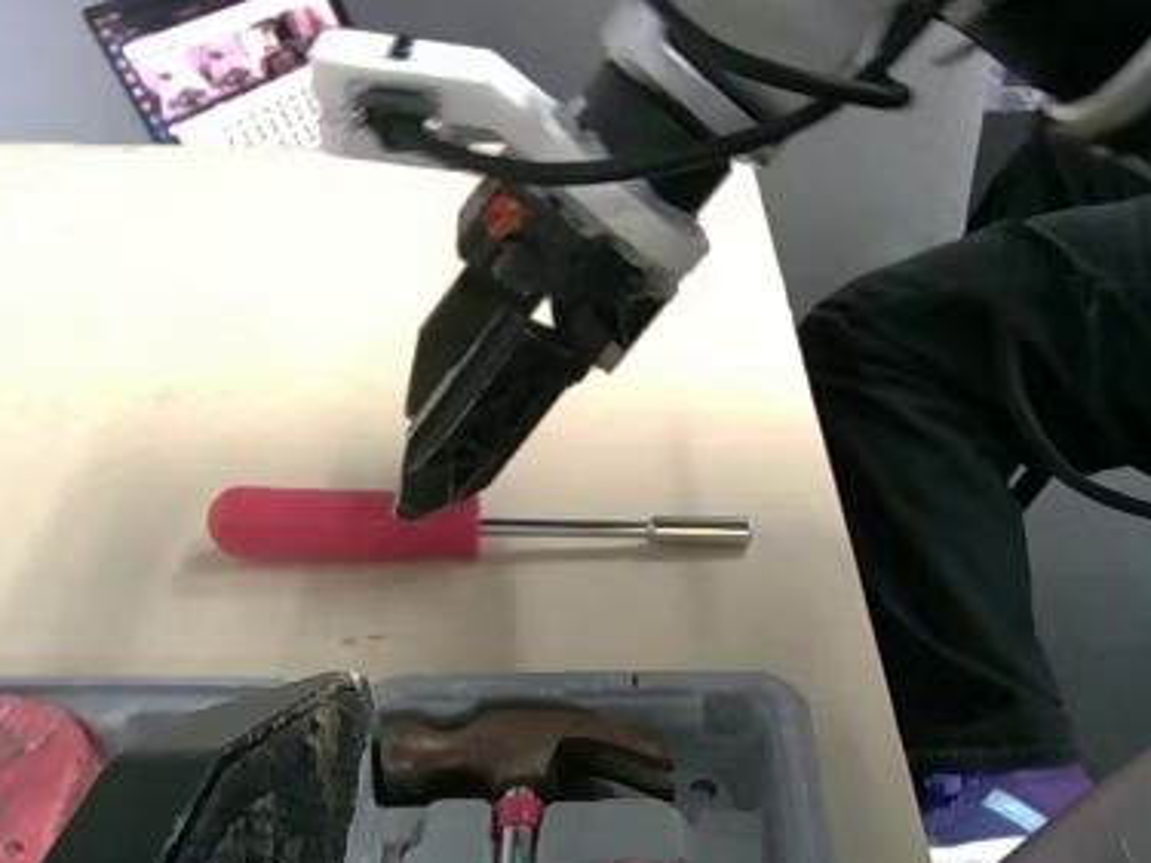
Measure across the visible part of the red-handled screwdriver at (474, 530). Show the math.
Physical size ~ 17.3 cm
Edges: (209, 523), (749, 539)
Size in the image = sqrt((749 - 209)**2 + (539 - 523)**2) = 540 px
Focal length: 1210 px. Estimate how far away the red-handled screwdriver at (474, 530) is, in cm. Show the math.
Depth = focal length * physical size / size in the image = 1210 * 17.3 / 540 = 38.8 cm
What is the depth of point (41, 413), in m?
0.46
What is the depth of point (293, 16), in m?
0.93
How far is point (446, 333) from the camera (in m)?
0.34
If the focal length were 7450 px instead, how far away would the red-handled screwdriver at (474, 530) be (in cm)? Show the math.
Depth = focal length * physical size / size in the image = 7450 * 17.3 / 540 = 238.7 cm
